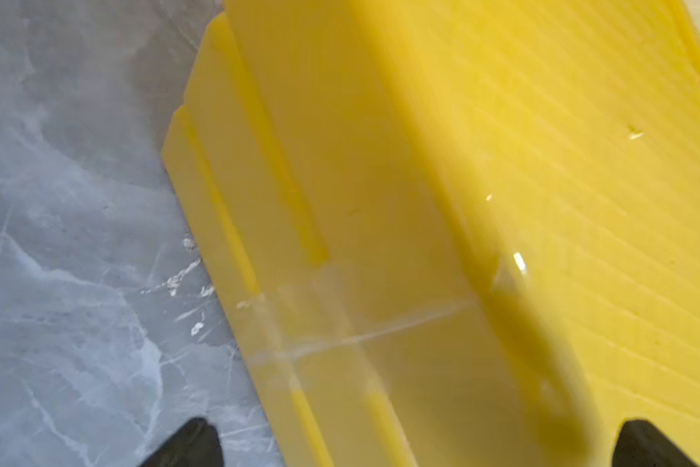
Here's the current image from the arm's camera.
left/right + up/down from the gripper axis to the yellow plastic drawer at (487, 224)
Right 1.7 centimetres; up 3.5 centimetres.
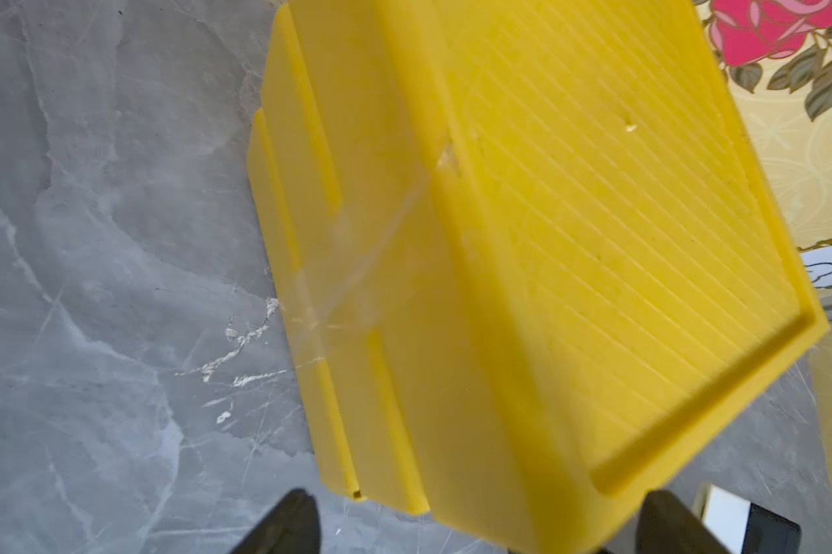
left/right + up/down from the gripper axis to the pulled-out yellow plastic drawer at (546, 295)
Right 2.1 centimetres; up 2.4 centimetres.
